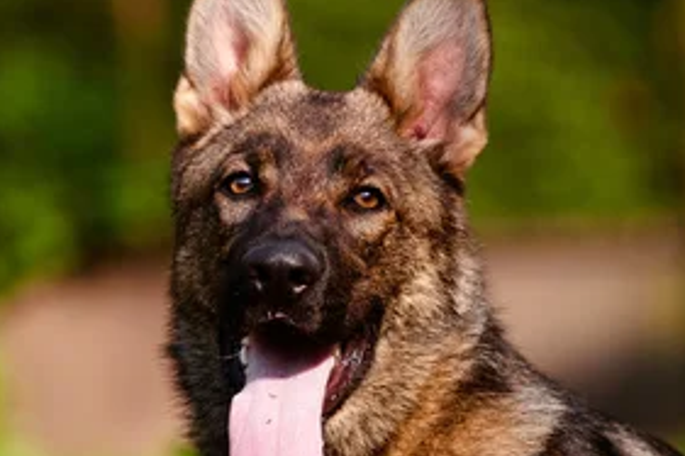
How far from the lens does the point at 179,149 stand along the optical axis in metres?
4.91

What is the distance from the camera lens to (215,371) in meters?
4.43

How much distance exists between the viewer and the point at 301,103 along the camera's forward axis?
4.70m

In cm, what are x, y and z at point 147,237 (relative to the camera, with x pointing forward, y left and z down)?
(1483, 176, 9)

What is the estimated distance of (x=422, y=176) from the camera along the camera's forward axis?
4607 millimetres

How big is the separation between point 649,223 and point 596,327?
1.02m

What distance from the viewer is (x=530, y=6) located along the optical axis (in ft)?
54.5

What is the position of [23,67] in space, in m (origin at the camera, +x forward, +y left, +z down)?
(15.10, 2.93, -1.48)

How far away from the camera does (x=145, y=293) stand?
14.3 metres

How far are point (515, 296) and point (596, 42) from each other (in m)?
3.66

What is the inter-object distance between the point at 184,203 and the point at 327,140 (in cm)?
47

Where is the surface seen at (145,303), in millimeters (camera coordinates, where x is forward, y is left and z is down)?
(14330, 1725, 659)

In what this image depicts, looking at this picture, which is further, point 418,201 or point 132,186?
point 132,186

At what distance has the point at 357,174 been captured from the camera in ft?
14.6

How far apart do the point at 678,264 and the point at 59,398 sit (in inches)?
215

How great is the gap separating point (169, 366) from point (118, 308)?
390 inches

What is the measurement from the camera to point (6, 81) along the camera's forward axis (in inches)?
590

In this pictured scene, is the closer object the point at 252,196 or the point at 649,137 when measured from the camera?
the point at 252,196

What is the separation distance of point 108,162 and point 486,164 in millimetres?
3723

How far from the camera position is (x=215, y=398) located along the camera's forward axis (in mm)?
4421

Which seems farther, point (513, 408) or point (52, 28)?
point (52, 28)
